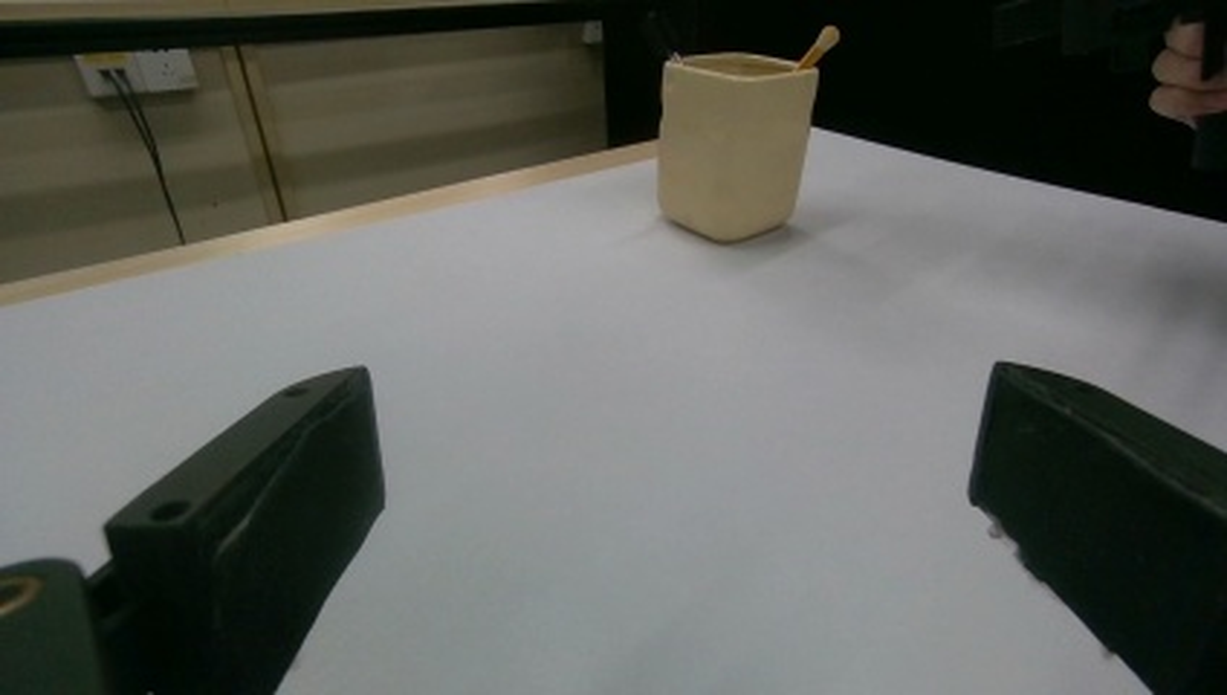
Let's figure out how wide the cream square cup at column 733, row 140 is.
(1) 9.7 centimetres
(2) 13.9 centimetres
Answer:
(1)
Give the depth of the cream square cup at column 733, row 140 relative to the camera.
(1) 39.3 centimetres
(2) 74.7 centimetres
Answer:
(1)
